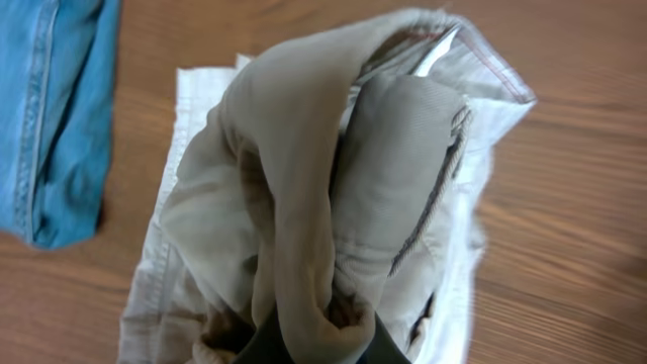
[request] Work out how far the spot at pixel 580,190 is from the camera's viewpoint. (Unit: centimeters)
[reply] roughly 30.2 cm
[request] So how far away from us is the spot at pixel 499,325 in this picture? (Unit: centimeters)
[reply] roughly 29.8 cm
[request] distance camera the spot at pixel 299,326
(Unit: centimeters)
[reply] roughly 6.4 cm
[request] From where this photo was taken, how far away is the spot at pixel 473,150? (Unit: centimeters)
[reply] roughly 28.9 cm
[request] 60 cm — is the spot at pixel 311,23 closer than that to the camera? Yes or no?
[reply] yes
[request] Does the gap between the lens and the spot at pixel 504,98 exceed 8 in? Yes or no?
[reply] yes
